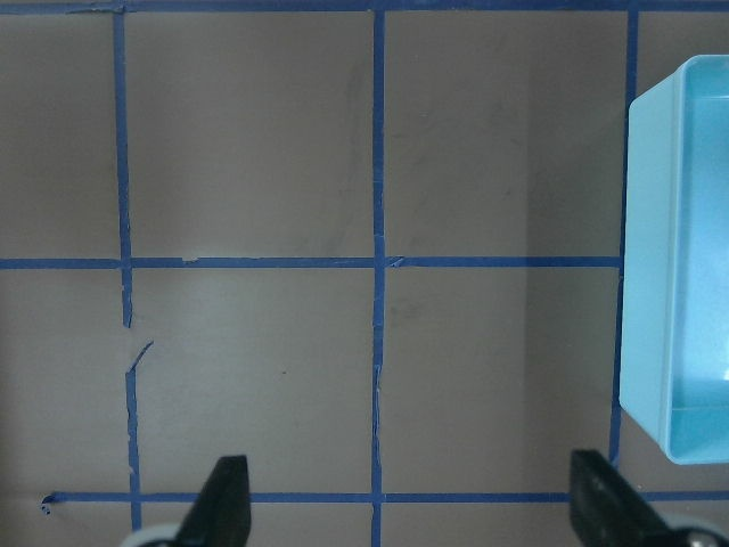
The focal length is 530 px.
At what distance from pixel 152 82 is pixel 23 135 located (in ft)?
0.439

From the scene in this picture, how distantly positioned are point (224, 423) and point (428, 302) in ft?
0.779

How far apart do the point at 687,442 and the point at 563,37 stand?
381mm

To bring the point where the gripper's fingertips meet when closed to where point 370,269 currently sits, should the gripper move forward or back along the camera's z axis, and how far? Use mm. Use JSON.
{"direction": "forward", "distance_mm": 354}

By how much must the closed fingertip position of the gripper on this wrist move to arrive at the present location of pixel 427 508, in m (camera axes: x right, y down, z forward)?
(0.047, 0.184, 0.378)

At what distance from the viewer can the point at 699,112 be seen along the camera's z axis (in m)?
0.499

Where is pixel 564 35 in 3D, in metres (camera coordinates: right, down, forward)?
(0.180, -0.219, 0.491)

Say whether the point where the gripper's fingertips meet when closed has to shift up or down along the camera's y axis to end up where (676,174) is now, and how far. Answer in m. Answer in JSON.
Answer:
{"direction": "up", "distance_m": 0.135}

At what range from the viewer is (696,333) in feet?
1.705

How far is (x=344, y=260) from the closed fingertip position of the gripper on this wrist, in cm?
36.2

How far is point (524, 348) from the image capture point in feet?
1.711

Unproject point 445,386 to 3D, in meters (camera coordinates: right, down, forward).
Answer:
(0.074, 0.117, 0.525)

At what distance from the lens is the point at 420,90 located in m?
0.496

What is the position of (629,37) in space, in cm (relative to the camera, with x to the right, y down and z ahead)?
(24.2, -21.8, 49.1)

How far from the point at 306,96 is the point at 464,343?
0.283 m

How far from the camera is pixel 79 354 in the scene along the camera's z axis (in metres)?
0.521

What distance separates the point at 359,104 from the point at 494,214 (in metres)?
0.167

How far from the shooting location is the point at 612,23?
1.608ft

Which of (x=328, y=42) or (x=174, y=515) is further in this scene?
(x=174, y=515)

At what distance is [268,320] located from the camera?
20.41 inches

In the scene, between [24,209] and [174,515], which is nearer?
[24,209]

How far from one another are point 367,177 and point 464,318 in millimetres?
167

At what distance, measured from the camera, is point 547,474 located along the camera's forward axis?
0.534m

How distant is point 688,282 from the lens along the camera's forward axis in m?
0.515
